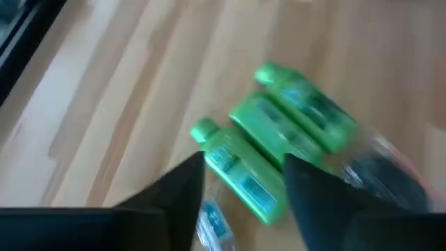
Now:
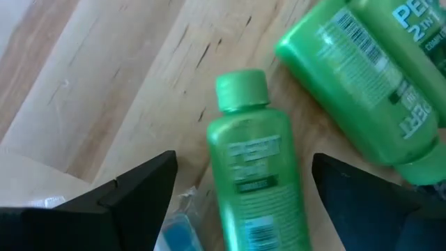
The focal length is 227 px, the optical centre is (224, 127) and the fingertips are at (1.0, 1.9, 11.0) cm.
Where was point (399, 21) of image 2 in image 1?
[289, 99]
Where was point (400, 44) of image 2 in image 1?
[292, 111]
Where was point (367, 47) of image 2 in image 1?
[272, 115]
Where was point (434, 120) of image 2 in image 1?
[317, 146]
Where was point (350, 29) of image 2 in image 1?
[263, 108]
